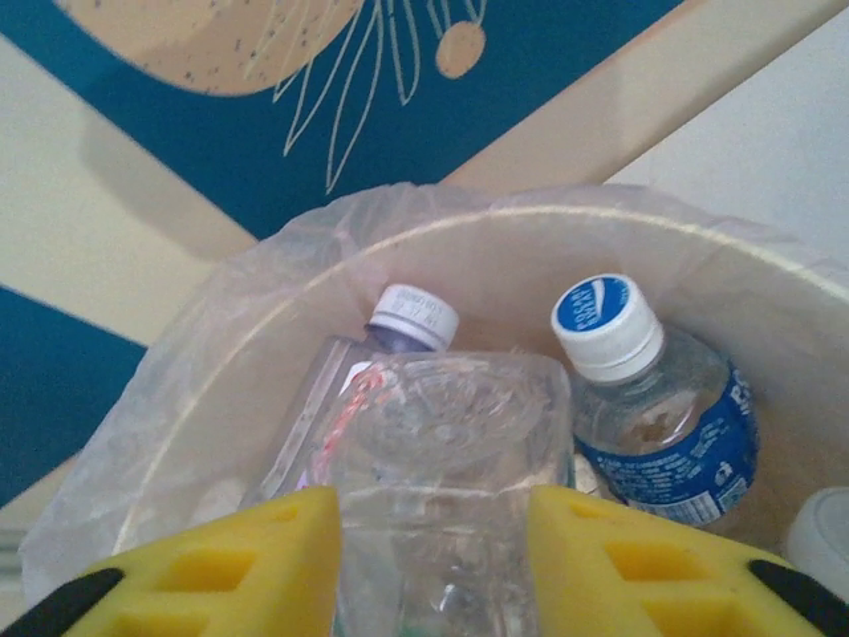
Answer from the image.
Question: Estimate the distance from the camera to the blue-labelled bottle at <665, 414>. Give it in centimetres.
Answer: 17.2

Question: I'm curious how wide the blue-labelled bottle at <665, 414> is. Give it in centimetres.
Answer: 5.8

